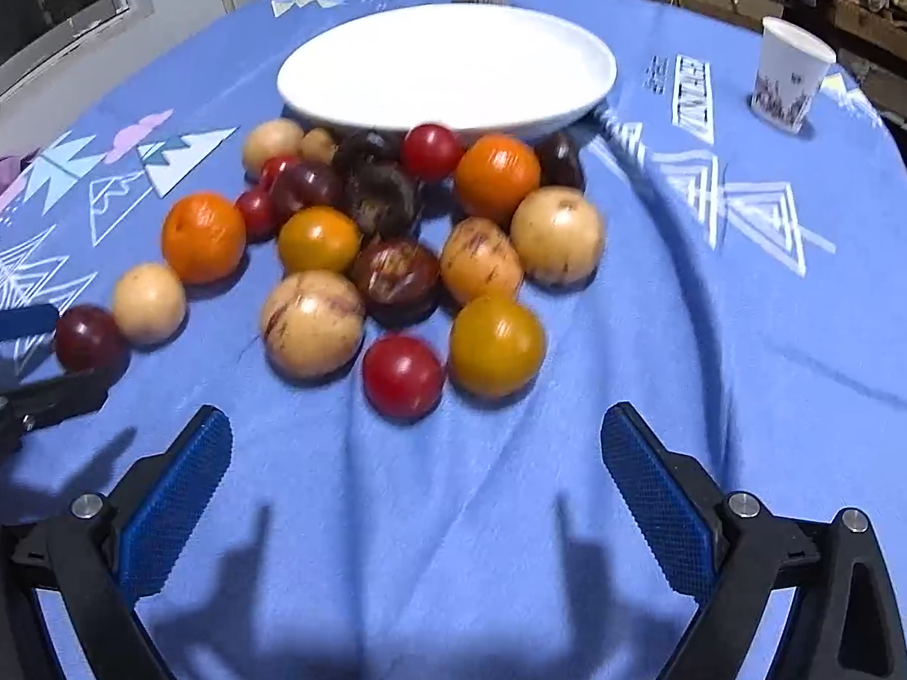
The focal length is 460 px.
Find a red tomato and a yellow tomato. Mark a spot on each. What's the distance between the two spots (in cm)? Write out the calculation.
Red tomato: at (401, 376), depth ≈ 16.2 cm
Yellow tomato: at (496, 346), depth ≈ 16.0 cm
Difference in the image plane ≈ 3.5 cm
Depth difference = 16.2 − 16.0 = 0.2 cm
Total distance = √(difference in the image plane² + depth difference²) = √(3.5² + 0.2²) = 3.5 cm
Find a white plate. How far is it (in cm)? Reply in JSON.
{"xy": [445, 68], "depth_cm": 35.6}
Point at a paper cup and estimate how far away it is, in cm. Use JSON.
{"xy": [789, 75], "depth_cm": 24.8}
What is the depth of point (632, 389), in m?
0.169
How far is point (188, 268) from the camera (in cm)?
21.3
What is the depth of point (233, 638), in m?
0.118
